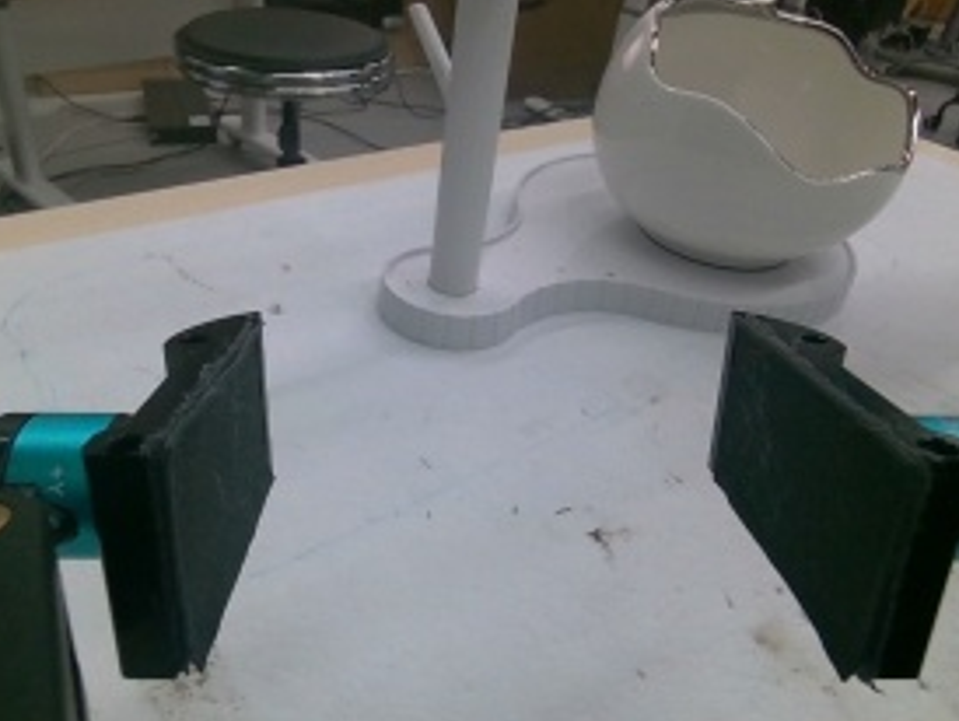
Q: Would you mind estimating how wide the white bowl is?
A) 68 mm
B) 124 mm
A: B
